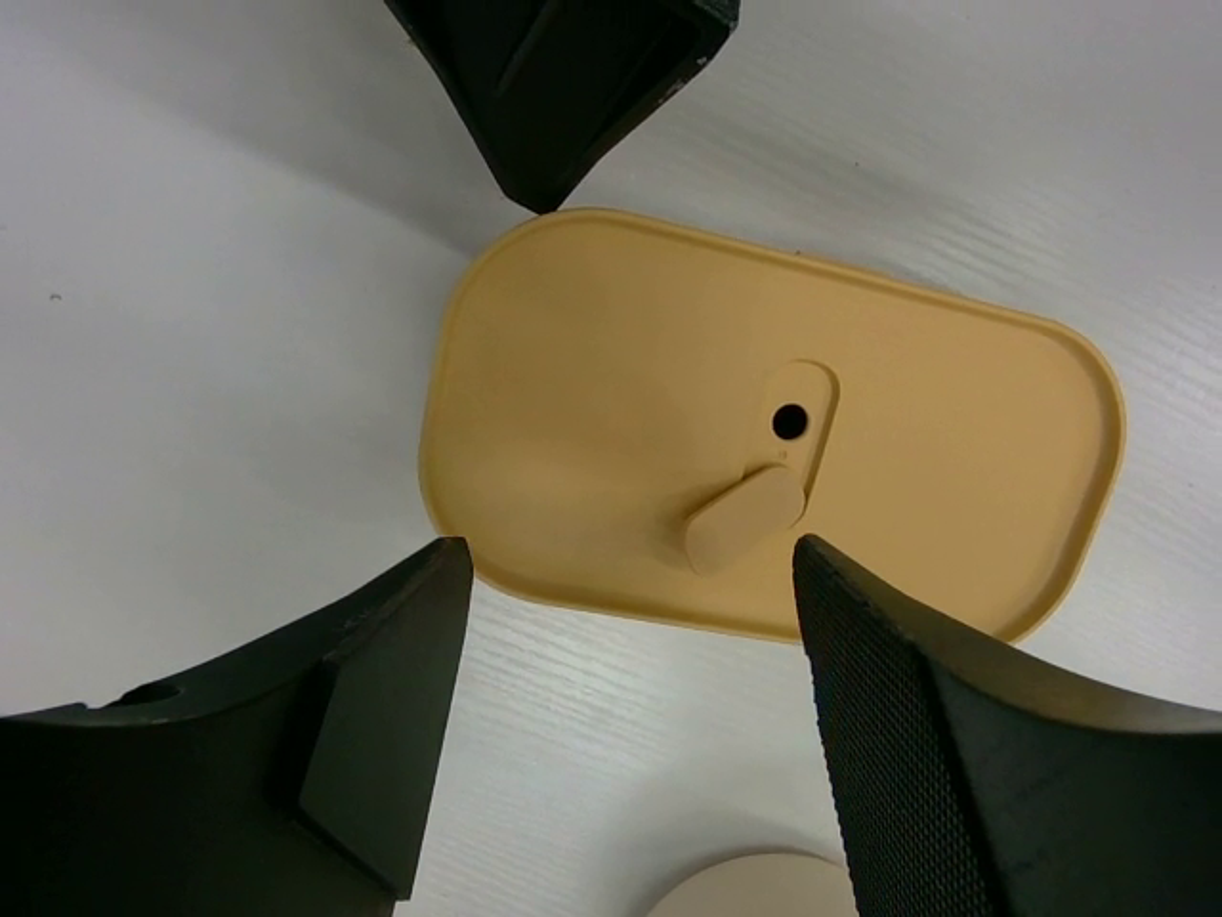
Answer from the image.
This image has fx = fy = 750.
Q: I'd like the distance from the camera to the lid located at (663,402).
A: 8 inches
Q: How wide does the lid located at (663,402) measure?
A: 4 inches
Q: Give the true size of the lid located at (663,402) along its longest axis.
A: 7 inches
